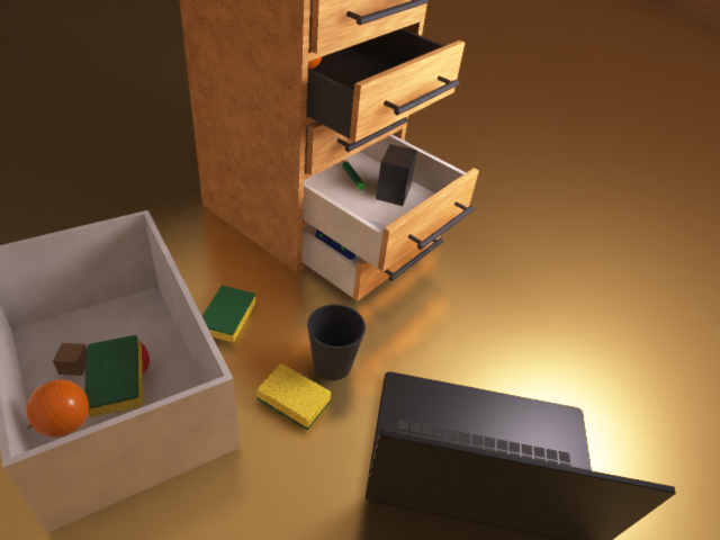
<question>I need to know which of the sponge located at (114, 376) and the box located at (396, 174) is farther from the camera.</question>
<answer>the box</answer>
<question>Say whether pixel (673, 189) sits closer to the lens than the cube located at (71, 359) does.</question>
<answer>no</answer>
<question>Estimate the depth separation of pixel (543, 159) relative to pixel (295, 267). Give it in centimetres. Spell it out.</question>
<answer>forty-one centimetres</answer>
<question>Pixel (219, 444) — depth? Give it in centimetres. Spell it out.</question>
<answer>eighty-one centimetres</answer>
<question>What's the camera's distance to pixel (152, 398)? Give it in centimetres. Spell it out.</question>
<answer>eighty-nine centimetres</answer>
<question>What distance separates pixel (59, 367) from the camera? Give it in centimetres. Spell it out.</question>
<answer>eighty-nine centimetres</answer>
